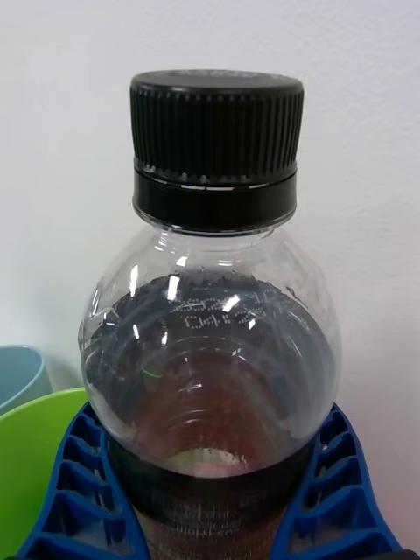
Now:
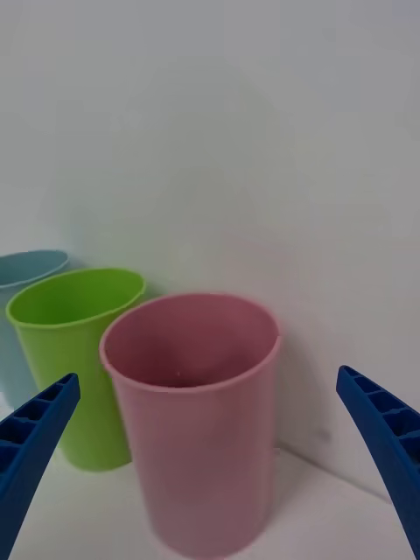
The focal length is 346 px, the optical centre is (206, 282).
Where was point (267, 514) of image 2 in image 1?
out of view
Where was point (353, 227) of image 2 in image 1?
out of view
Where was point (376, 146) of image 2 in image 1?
out of view
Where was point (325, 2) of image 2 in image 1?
out of view
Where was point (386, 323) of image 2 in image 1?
out of view
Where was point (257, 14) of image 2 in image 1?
out of view
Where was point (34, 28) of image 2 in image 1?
out of view
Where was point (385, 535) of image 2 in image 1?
out of view
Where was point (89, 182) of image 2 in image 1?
[63, 270]
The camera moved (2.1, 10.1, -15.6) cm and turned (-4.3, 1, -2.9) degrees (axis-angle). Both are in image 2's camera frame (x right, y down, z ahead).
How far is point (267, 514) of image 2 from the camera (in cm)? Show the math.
In image 1: out of view, so can't triangulate
Depth by eye ~ 36.4 cm
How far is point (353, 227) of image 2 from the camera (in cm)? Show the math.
In image 1: out of view, so can't triangulate
Depth by eye ~ 30.7 cm
